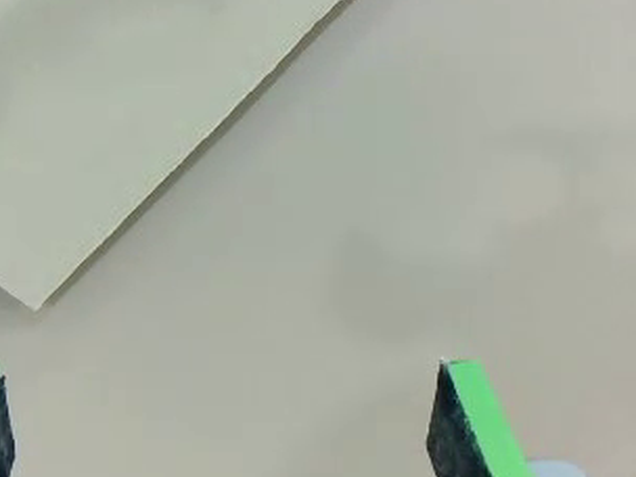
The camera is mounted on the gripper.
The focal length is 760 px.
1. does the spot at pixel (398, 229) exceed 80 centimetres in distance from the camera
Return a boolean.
False
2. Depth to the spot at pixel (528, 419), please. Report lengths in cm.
41.1 centimetres.
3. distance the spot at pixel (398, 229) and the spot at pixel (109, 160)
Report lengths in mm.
Roughly 156 millimetres.
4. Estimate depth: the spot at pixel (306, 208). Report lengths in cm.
I'd estimate 39.2 centimetres.
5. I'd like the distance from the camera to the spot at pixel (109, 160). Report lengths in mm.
Roughly 339 millimetres from the viewpoint.
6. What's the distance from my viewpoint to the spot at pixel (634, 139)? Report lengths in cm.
It's about 43.1 centimetres away.
